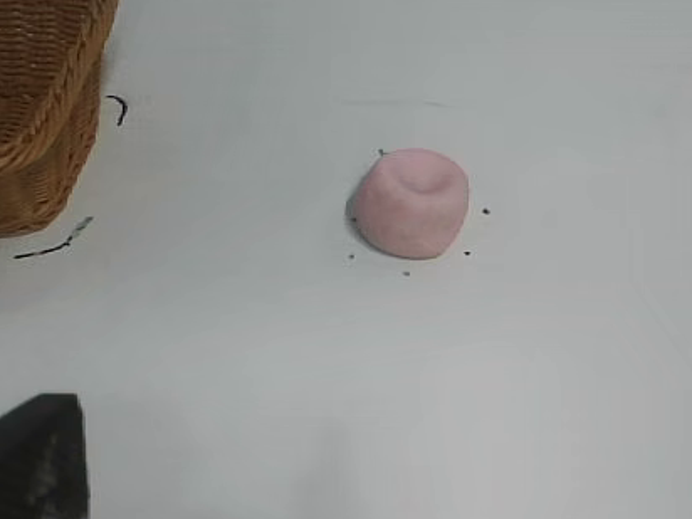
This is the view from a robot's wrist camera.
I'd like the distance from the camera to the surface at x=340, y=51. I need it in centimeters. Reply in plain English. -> I'd say 62.2 centimetres.
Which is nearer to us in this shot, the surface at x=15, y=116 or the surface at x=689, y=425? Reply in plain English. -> The surface at x=689, y=425.
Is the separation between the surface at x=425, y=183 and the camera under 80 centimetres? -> yes
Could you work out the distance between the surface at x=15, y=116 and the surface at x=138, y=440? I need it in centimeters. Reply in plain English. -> I get 27.1 centimetres.
